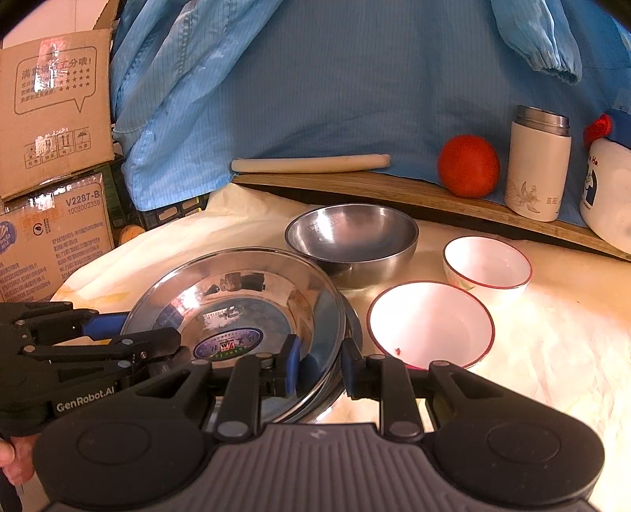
Question: quick check: the tomato at pixel column 467, row 166 or the wooden shelf at pixel column 394, row 189 closer to cam?
Answer: the tomato

Question: closest to cam between the spot at pixel column 76, row 364 and the rolling pin at pixel column 310, row 164?
Answer: the spot at pixel column 76, row 364

Question: distance from camera to the white flask at pixel column 538, row 164?
Answer: 201 mm

